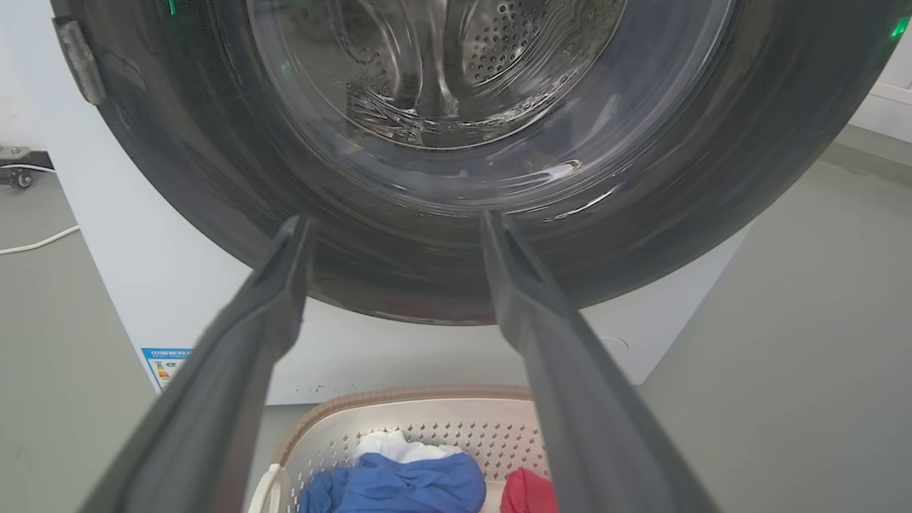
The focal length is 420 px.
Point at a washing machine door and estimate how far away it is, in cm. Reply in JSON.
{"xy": [728, 183], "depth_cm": 30.0}
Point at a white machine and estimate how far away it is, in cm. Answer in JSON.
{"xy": [131, 259], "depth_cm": 35.6}
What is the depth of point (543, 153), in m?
0.359
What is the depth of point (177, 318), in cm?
40.0
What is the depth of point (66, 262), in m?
0.712
